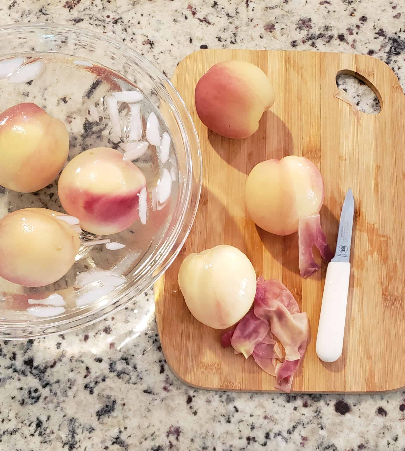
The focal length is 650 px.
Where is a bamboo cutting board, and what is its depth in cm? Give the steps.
Pixel: (277, 255)
Endpoints: (294, 391), (315, 52)
Span in the image = √((315 − 294)² + (391 − 52)²) = 340 px
Real span ≈ 36.9 cm
Depth = focal length × real span ÷ span in the image = 650 × 36.9 ÷ 340 = 70.5 cm
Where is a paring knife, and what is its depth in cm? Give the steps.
Pixel: (336, 290)
Endpoints: (326, 361), (350, 189)
Span in the image = √((350 − 326)² + (361 − 189)²) = 174 px
Real span ≈ 18.1 cm
Depth = focal length × real span ÷ span in the image = 650 × 18.1 ÷ 174 = 67.6 cm
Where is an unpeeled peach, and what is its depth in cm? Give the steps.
Pixel: (101, 191)
Endpoints: (78, 154), (126, 227)
Span in the image = √((126 − 78)² + (227 − 154)²) = 87 px
Real span ≈ 8.5 cm
Depth = focal length × real span ÷ span in the image = 650 × 8.5 ÷ 87 = 63.5 cm
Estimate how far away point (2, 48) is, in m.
0.667
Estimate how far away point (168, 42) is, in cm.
75.8
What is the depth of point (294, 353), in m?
0.671
